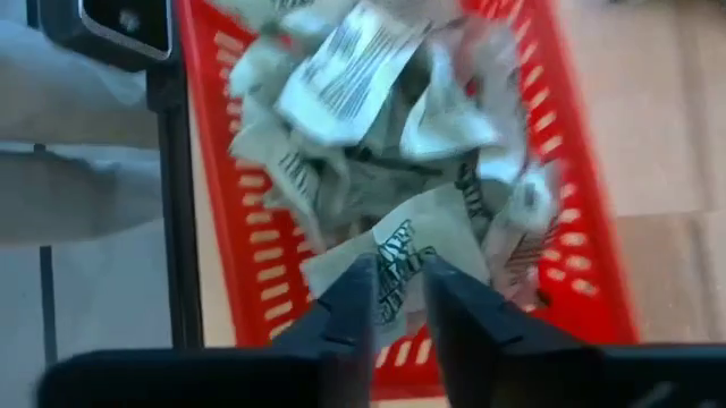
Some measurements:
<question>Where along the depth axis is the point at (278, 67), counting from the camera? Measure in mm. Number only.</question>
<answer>115</answer>
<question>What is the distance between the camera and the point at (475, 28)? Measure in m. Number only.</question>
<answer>0.111</answer>
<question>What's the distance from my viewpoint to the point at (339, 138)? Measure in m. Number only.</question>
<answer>0.106</answer>
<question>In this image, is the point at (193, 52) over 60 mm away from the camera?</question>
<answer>Yes.</answer>
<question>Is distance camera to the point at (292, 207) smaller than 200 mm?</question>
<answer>Yes.</answer>
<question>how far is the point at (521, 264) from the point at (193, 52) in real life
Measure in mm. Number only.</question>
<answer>128</answer>
